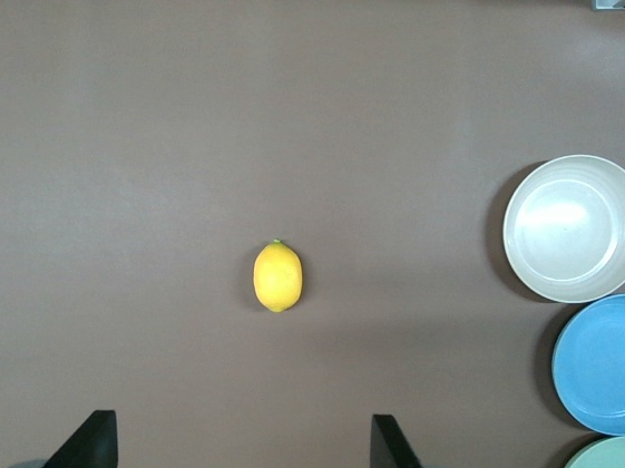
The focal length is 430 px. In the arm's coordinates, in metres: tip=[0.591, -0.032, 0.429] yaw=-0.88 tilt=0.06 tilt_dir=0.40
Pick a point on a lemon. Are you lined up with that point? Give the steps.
Lemon: at (276, 266)
Going straight down, the gripper lands at: (260, 306)
Gap right in the picture ~ 0.022 m
Gap up in the picture ~ 0.055 m
Picture right, in the arm's axes = (cos(yaw), sin(yaw)) = (cos(-0.88), sin(-0.88)) = (0.637, -0.771)
Picture up, in the arm's axes = (-sin(yaw), cos(yaw)) = (0.771, 0.637)
Move = gap right * picture right + gap up * picture up = 0.022 * (0.637, -0.771) + 0.055 * (0.771, 0.637) = (0.056, 0.018) m
Goal = tip + move = (0.591, -0.032) + (0.056, 0.018) = (0.647, -0.014) m
Length of the move = sqrt(0.056**2 + 0.018**2) = 0.059 m
Lined up (within 0.02 m)? 0.059 >= 0.02, so no
